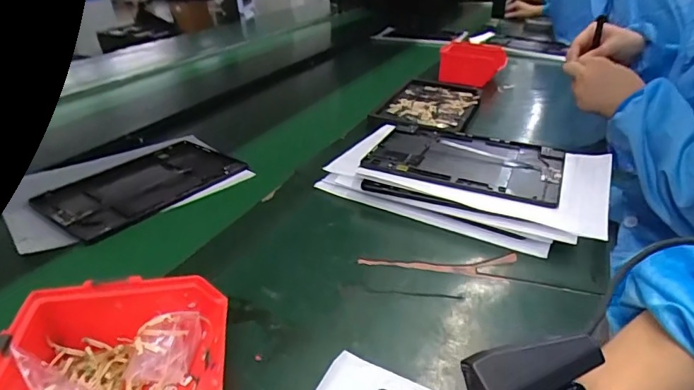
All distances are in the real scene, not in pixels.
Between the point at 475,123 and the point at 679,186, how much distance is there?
0.312 m

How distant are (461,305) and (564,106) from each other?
2.861 feet

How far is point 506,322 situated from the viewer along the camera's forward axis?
15.58 inches

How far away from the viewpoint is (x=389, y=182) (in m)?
0.550

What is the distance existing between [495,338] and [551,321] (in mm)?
60

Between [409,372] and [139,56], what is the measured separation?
1.478 meters

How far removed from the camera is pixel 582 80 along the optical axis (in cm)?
65.8

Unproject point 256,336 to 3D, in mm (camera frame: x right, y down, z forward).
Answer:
(-74, 116, 373)

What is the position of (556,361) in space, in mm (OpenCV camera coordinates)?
(111, 88, 240)

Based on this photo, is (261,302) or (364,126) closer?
(261,302)

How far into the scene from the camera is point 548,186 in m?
0.532

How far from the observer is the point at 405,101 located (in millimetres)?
818

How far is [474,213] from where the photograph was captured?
0.504 metres

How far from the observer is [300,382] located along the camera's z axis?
341 mm

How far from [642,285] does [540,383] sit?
0.118m

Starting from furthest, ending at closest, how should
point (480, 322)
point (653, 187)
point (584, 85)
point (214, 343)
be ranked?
point (584, 85) > point (653, 187) > point (480, 322) > point (214, 343)

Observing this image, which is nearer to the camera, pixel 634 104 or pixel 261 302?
pixel 261 302

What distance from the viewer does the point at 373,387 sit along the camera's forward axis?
1.070 ft

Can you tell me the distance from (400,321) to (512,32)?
1302 mm

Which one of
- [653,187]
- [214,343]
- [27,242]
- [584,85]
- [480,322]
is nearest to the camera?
[214,343]

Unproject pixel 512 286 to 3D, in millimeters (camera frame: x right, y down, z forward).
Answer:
(157, 87, 432)

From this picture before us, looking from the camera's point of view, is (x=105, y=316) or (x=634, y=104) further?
(x=634, y=104)

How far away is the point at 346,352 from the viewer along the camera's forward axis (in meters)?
0.354
